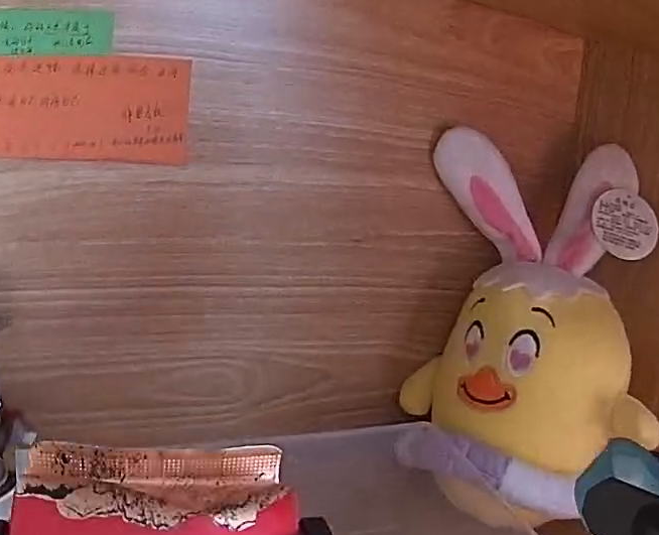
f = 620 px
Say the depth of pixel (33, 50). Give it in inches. 11.8 inches
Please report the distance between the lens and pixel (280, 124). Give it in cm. 38.4 centimetres
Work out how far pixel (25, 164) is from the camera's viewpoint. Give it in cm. 31.9 centimetres
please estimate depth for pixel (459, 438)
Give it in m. 0.378 metres
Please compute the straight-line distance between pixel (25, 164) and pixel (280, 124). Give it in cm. 15.7 centimetres
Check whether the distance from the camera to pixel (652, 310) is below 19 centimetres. no
